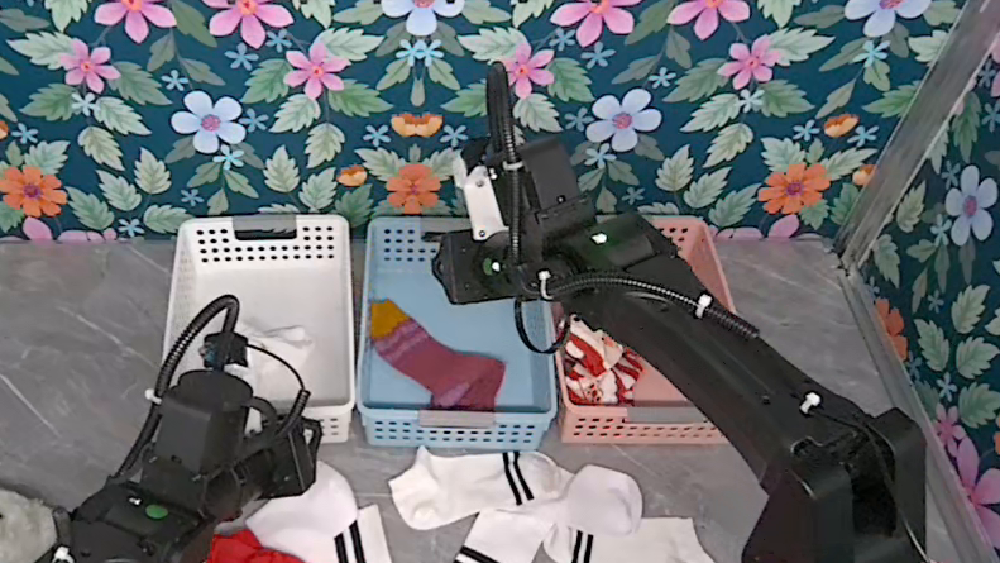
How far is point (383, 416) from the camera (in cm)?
97.9
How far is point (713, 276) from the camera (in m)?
1.09
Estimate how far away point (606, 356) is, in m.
1.02
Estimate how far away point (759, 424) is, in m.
0.56
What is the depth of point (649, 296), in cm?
63.6
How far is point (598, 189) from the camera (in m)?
1.20
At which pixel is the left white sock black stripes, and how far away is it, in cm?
(324, 525), 96.9 cm
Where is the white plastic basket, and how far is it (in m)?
(282, 289), 1.174 m
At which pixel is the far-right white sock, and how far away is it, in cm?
(603, 533), 96.1 cm
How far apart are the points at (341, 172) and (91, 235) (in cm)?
35.5
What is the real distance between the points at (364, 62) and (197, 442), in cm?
56.9
